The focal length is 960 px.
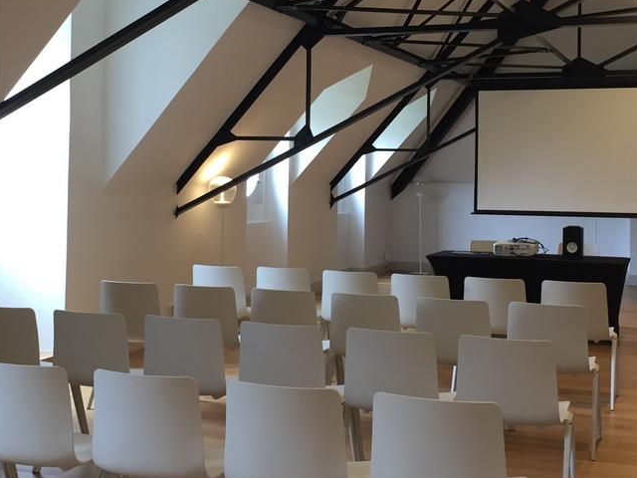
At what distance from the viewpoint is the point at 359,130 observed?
513 inches

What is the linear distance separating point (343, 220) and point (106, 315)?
10.1 metres

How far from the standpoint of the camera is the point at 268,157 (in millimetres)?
11570

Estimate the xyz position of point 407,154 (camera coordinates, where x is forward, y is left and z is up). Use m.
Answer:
(15.48, -1.44, 1.36)

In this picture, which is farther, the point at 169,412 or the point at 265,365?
the point at 265,365

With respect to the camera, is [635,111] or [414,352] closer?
[414,352]

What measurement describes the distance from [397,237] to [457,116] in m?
2.50

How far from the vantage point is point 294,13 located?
26.5 feet

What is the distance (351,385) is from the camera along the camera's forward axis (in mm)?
4838

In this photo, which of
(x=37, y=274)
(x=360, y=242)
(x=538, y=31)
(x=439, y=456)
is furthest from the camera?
(x=360, y=242)

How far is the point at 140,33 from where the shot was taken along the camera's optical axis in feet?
17.2

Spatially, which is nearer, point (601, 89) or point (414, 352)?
point (414, 352)

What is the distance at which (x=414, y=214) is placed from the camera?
16651 mm

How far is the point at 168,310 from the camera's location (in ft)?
31.5

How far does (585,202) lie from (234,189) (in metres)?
4.97

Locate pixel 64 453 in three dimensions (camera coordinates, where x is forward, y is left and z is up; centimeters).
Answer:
(391, 101, -85)

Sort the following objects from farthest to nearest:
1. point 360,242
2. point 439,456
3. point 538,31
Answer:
point 360,242, point 538,31, point 439,456

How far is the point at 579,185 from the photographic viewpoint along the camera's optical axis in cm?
1253

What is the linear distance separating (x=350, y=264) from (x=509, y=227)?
2.67 meters

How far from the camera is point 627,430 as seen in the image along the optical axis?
640 centimetres

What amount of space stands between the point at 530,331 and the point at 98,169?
4.27 m

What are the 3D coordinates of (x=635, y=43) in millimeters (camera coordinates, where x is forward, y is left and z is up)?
(14365, -4795, 2955)

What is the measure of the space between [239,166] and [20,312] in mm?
5310
